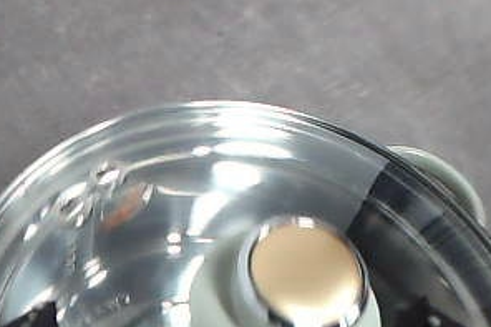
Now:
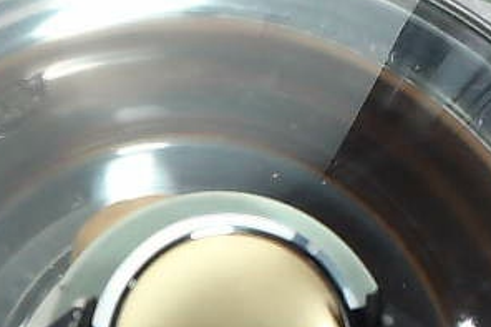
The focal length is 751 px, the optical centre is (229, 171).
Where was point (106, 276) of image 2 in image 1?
[241, 254]
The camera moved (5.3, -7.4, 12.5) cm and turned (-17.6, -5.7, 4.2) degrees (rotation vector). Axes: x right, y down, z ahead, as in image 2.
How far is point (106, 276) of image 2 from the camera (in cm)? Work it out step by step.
Same point in image 1: (241, 254)
Lens distortion: small
With the camera's turn undone = (241, 254) rotated by (17.6, 5.7, -4.2) degrees = (315, 17)
Disparity in y = 17 − 276 = -259 px
Pixels from centre = 17 − 171 = -154 px
Depth = (focal length × move down − pixels from centre × move ahead) / disparity = (751 × (-7.4) − (-154) × 12.5) / (-259) = (-5557.4 − (-1925)) / (-259) = -3632.4 / (-259) = 14.0 cm
